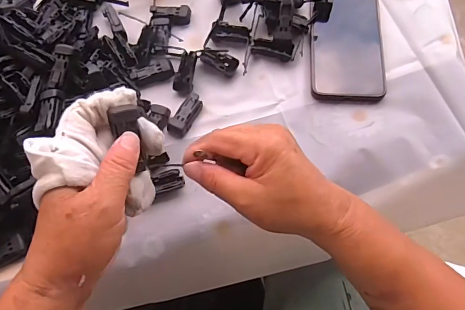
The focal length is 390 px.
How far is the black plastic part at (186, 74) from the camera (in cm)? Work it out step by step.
Edges: (189, 51), (182, 96)
Actual size: about 5.1 cm
Size in pixels = sqrt((189 - 182)^2 + (96 - 51)^2) = 46 px
Depth = focal length * actual size / size in pixels = 390 * 5.1 / 46 = 43.2 cm
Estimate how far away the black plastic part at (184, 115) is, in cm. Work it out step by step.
Edges: (199, 96), (171, 135)
Actual size: about 5.2 cm
Size in pixels = sqrt((199 - 171)^2 + (135 - 96)^2) = 48 px
Depth = focal length * actual size / size in pixels = 390 * 5.2 / 48 = 42.2 cm
